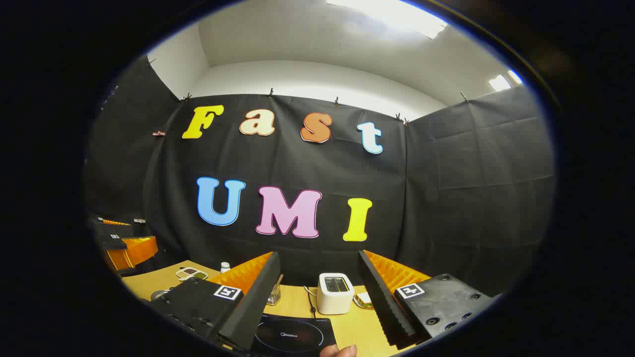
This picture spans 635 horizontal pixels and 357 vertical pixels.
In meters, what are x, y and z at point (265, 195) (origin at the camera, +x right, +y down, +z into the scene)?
(-0.316, 0.090, 0.915)

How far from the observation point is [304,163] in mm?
989

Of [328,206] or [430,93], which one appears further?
[430,93]

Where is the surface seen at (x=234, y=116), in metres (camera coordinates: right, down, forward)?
(-0.598, -0.533, 0.938)

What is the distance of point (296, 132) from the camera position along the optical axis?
103.4cm

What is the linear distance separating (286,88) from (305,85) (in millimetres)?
211

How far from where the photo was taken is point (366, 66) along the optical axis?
170.7 centimetres

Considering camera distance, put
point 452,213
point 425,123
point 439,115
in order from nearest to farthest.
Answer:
point 452,213 → point 439,115 → point 425,123

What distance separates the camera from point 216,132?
0.885 m

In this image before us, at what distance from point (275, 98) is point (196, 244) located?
1.301 m

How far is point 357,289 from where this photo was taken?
2.179ft

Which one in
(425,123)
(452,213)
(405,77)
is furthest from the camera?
(405,77)

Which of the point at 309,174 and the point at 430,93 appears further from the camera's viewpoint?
the point at 430,93

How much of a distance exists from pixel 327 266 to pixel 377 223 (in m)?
0.451

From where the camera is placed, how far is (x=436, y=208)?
801 mm

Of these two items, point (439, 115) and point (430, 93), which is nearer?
point (439, 115)

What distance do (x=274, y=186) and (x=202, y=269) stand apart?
2.588 feet

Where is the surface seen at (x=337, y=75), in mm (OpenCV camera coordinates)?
(245, -1514, 1550)

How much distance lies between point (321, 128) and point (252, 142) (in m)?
0.487

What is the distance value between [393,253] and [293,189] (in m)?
0.875

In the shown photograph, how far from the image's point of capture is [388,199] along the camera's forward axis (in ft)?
3.341

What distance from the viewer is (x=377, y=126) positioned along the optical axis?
3.775 feet

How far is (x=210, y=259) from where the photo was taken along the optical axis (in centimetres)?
74.4
